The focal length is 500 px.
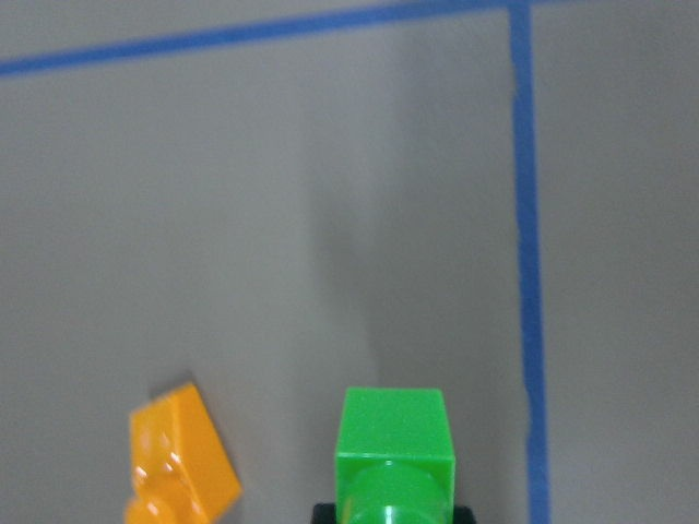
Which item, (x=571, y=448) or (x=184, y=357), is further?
(x=184, y=357)

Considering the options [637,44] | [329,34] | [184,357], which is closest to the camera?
[637,44]

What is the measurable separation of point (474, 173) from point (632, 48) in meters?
0.09

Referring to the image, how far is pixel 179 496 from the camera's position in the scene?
242mm

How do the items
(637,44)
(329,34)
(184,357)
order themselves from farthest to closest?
(184,357) > (329,34) > (637,44)

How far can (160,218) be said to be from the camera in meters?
0.29

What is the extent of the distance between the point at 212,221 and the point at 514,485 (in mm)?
207

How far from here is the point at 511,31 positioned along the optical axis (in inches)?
9.55

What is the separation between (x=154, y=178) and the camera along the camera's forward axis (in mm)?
287

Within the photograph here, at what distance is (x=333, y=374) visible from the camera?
26.5 centimetres

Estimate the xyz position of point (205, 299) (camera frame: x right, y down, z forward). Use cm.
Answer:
(-8.1, 2.2, 28.1)

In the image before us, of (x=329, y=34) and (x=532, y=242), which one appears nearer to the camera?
(x=532, y=242)

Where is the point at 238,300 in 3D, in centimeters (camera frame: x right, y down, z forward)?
(-6.1, 2.2, 27.6)

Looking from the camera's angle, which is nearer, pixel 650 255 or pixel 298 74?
pixel 650 255

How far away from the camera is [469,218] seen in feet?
0.82

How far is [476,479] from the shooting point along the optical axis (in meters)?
0.25

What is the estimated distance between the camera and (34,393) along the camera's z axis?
0.31 metres

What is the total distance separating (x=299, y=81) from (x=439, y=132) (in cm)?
7.9

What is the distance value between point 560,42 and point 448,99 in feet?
0.19

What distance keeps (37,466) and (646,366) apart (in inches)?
13.55

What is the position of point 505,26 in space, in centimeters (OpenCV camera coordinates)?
(7.4, -11.3, 24.3)

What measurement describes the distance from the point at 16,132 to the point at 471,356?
29.7 centimetres

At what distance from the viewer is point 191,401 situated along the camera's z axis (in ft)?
0.89
